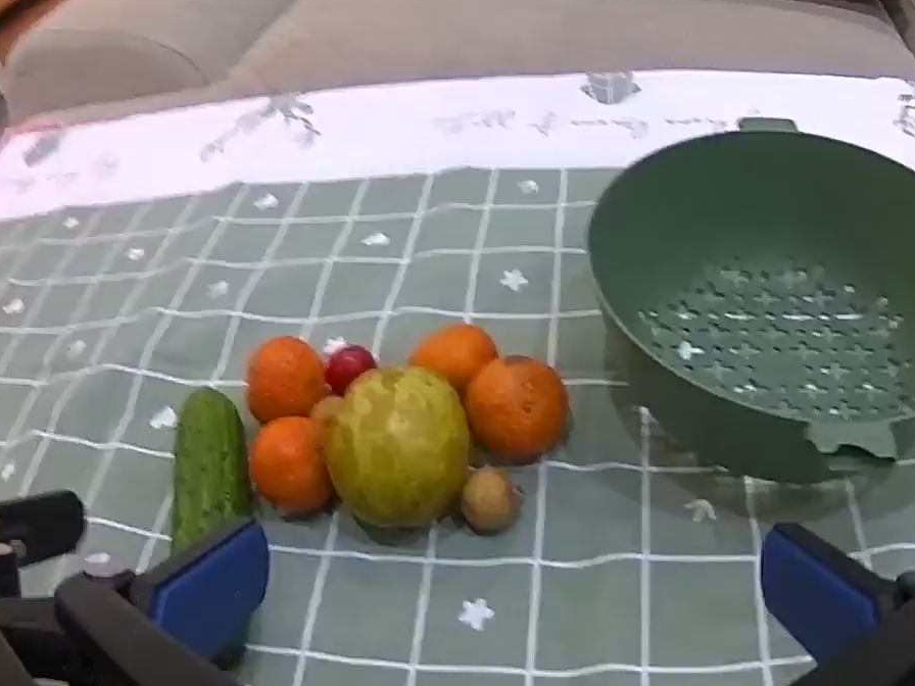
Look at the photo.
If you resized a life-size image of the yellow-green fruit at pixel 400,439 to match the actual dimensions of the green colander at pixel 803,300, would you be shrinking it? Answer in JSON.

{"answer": "no"}

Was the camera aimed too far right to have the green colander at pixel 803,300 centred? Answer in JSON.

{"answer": "no"}

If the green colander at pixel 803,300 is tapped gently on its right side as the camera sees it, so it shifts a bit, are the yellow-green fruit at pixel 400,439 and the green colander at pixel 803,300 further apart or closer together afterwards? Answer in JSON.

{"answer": "closer together"}

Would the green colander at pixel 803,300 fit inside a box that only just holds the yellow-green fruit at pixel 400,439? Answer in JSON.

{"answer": "no"}

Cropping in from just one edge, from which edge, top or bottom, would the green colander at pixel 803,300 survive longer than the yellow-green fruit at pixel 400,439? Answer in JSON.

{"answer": "bottom"}

